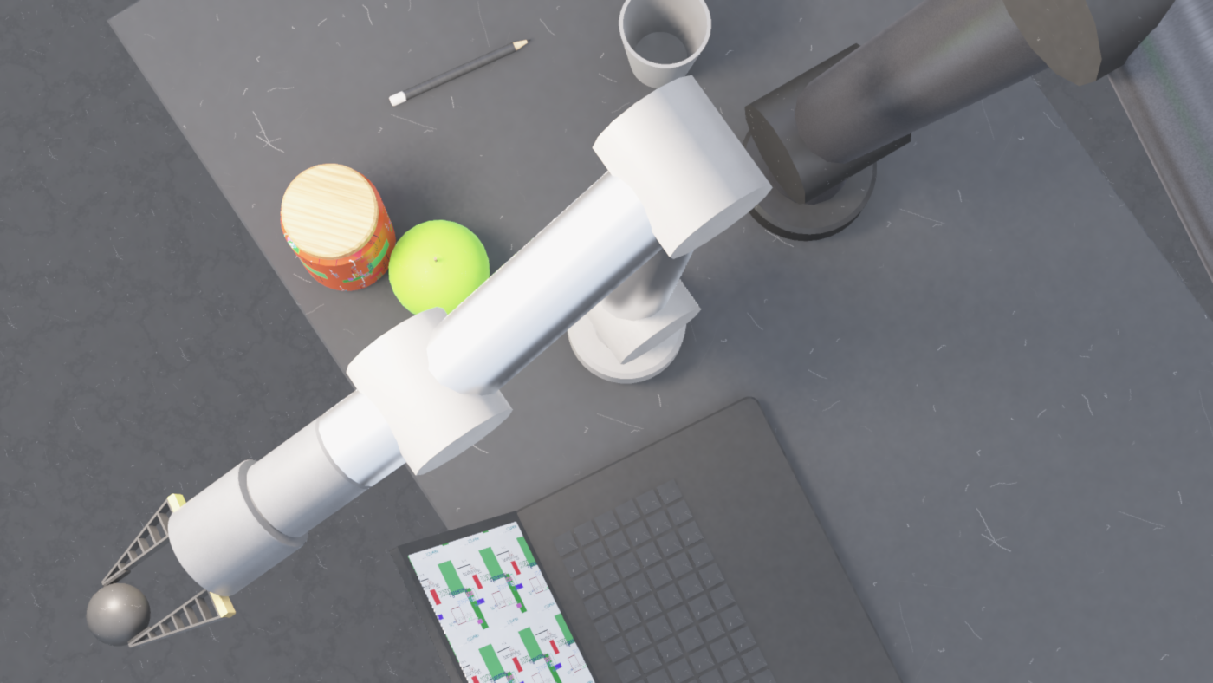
What's the distance from my viewpoint to the jar at column 338, row 226?
Answer:
149 cm
What's the distance from my viewpoint to the cup at column 664, row 37?
Answer:
165 cm
What's the distance from my viewpoint to the ball at column 118, row 614?
Answer:
130 cm
